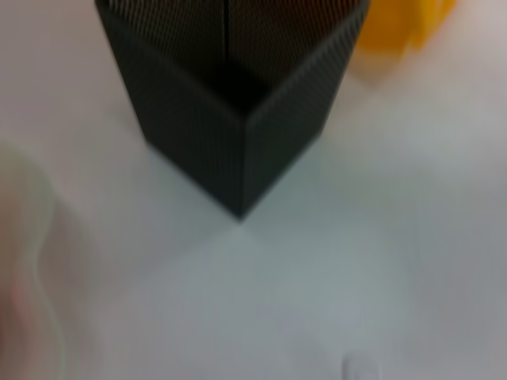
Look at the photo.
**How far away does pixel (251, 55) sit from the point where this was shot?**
256 mm

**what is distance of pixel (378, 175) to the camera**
261 mm

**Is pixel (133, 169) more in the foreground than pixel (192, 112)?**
No

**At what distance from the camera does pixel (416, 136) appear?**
270 mm

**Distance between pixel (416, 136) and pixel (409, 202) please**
40 mm

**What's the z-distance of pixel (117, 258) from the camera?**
241 mm

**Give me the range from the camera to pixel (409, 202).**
257 mm

